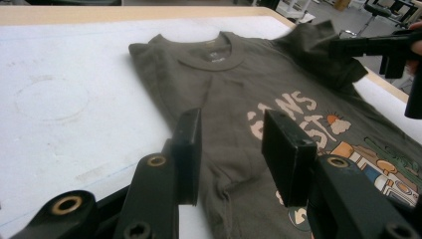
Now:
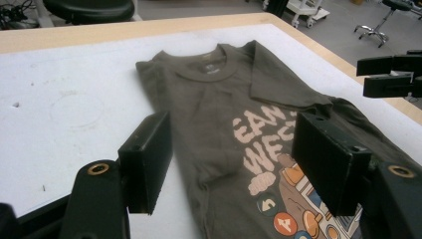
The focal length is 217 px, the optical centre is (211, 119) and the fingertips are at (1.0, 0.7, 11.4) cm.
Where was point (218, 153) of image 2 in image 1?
[237, 153]
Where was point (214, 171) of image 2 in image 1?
[235, 175]
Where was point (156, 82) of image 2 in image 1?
[155, 67]
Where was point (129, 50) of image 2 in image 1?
[120, 33]
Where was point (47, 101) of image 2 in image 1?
[12, 86]
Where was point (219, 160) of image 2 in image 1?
[240, 161]
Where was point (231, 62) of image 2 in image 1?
[237, 51]
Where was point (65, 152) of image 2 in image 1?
[34, 154]
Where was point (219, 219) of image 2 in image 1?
[246, 238]
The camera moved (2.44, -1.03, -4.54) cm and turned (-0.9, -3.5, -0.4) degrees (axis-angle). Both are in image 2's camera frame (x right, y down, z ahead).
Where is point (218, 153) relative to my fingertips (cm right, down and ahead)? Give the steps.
Match in image 1: (237, 153)
Lens distortion: small
Corrected for the turn = (237, 153) rotated by (0.9, 3.5, 0.4) degrees = (250, 150)
Disparity in x = 250 - 218 = 32 px
Pixels from centre = 250 - 211 = 39 px
Depth = (focal length × move right - pixels from centre × move ahead) / disparity = (217 × 2.44 - 39 × (-4.54)) / 32 = (529.48 - (-177.06)) / 32 = 706.54 / 32 = 22.1 cm
Right of the camera = (x - centre x) × depth / focal length = (218 - 211) × 22.1 / 217 = 0.7 cm
Down from the camera = (y - centre y) × depth / focal length = (153 - 119) × 22.1 / 217 = 3.5 cm
From the fingertips = (right, down, depth) - fingertips = (0.7, 3.5, 22.1) - (1.0, 0.7, 11.4) = (-0.3, 2.8, 10.7) cm
If I closed now, would that point be between the fingertips? no
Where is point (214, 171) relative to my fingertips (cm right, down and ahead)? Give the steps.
Match in image 1: (235, 175)
Lens distortion: small
Corrected for the turn = (235, 175) rotated by (0.9, 3.5, 0.4) degrees = (248, 172)
Disparity in x = 248 - 214 = 34 px
Pixels from centre = 248 - 211 = 37 px
Depth = (focal length × move right - pixels from centre × move ahead) / disparity = (217 × 2.44 - 37 × (-4.54)) / 34 = (529.48 - (-167.98)) / 34 = 697.46 / 34 = 20.5 cm
Right of the camera = (x - centre x) × depth / focal length = (214 - 211) × 20.5 / 217 = 0.3 cm
Down from the camera = (y - centre y) × depth / focal length = (171 - 119) × 20.5 / 217 = 4.9 cm
From the fingertips = (right, down, depth) - fingertips = (0.3, 4.9, 20.5) - (1.0, 0.7, 11.4) = (-0.7, 4.2, 9.1) cm
If I closed now, would that point be between the fingertips? no
